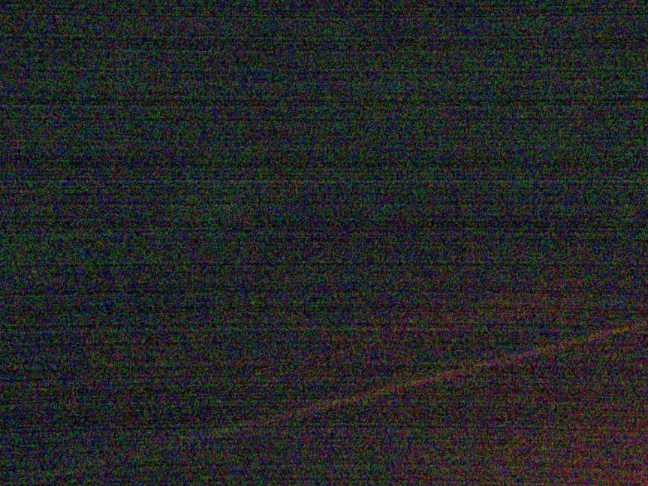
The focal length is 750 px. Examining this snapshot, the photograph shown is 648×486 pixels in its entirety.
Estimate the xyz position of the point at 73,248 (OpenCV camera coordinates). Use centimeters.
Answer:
(-235, 4, 707)

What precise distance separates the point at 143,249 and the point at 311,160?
2772 millimetres

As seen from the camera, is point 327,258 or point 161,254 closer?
point 161,254

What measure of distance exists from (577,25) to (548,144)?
4587 mm

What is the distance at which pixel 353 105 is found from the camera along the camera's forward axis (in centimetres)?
1072

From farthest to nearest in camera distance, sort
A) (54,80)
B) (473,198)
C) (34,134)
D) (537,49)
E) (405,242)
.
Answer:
(537,49) → (473,198) → (405,242) → (54,80) → (34,134)

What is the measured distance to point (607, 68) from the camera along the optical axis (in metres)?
14.8

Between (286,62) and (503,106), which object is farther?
(503,106)

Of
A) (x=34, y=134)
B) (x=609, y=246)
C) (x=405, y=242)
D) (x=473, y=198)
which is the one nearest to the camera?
(x=34, y=134)

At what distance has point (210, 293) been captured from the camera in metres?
7.42

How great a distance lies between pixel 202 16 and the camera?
816cm

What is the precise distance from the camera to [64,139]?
746cm

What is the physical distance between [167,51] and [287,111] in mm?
2068

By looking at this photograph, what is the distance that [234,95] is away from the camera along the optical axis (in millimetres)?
9096

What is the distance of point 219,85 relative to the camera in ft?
28.9

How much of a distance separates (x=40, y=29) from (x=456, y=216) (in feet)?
21.6

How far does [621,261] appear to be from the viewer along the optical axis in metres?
10.5

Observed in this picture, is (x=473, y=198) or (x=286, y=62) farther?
(x=473, y=198)

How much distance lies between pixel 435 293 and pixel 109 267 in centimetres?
330

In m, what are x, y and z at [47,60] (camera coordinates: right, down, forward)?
(-2.89, -1.84, 7.75)

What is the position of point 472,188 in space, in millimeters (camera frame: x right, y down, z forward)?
(2867, -1013, 14278)

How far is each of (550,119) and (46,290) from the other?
976cm

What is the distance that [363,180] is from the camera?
10.4 meters
